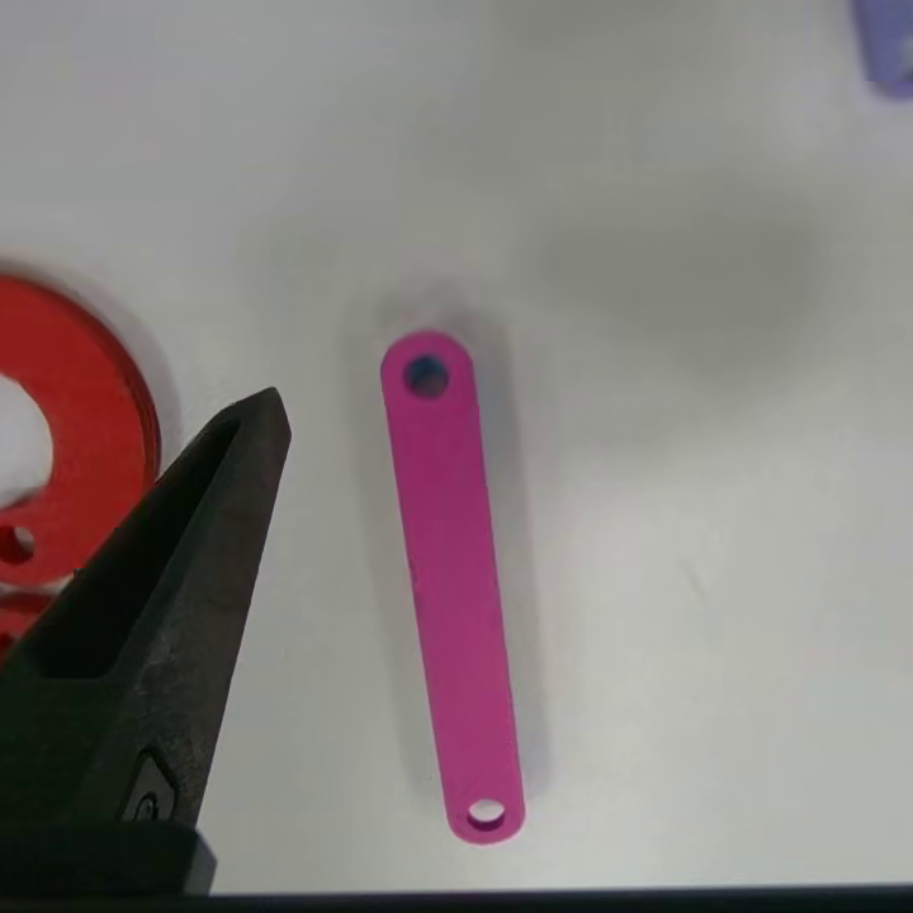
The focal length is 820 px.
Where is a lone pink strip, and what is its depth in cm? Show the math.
Pixel: (452, 585)
Edge pixels: (414, 592), (498, 582)
Size in the image = √((498 − 414)² + (592 − 582)²) = 85 px
Real size ≈ 2.0 cm
Depth = focal length × real size ÷ size in the image = 820 × 2.0 ÷ 85 = 19.3 cm
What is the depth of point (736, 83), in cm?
17.2
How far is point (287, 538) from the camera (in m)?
0.19
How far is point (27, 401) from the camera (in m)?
0.18
